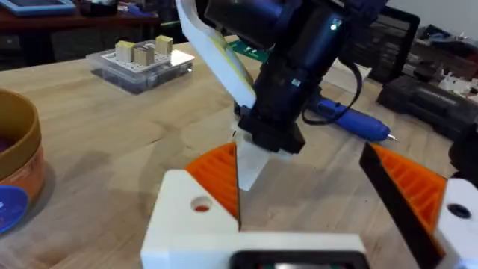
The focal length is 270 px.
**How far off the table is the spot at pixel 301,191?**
0 mm

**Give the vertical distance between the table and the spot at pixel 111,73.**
17 mm

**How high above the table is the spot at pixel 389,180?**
214 mm

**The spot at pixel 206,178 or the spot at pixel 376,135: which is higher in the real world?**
The spot at pixel 206,178

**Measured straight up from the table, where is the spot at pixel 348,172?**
0 mm

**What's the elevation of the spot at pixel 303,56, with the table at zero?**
207 mm

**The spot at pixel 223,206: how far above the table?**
209 mm

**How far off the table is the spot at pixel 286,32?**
220 mm

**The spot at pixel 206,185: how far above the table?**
206 mm

